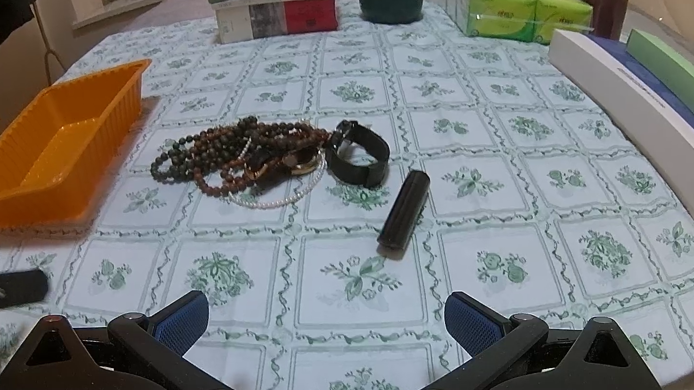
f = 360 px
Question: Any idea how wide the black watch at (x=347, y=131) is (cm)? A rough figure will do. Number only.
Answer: 6

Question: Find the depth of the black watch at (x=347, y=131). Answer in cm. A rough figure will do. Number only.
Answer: 31

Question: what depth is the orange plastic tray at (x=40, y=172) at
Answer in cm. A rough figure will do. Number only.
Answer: 36

